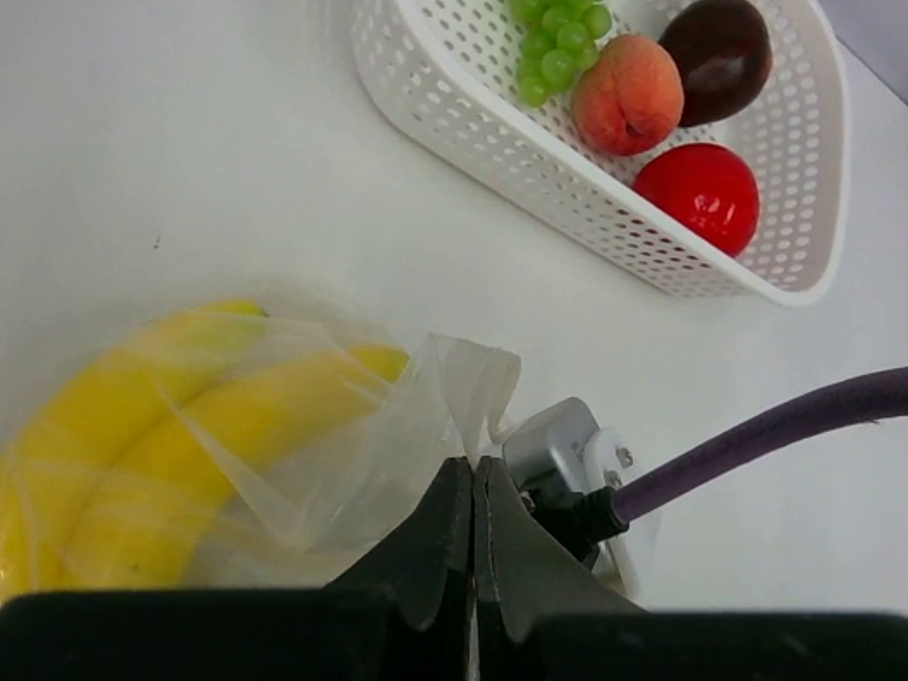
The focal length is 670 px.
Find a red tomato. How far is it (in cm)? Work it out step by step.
Pixel: (699, 183)
Endpoints: (660, 155), (756, 221)
Size in the image = √((756 - 660)² + (221 - 155)²) = 116 px
Actual size ≈ 7.1 cm
Distance = focal length × actual size / size in the image = 670 × 7.1 / 116 = 41.0 cm
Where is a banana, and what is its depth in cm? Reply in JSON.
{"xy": [31, 496], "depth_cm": 23.7}
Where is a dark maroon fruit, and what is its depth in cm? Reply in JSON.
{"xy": [719, 40], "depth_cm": 42.1}
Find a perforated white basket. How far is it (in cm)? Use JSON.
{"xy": [451, 71], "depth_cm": 27.8}
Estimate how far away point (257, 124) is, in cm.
31.7
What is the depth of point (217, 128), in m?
0.31
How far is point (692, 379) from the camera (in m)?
0.47
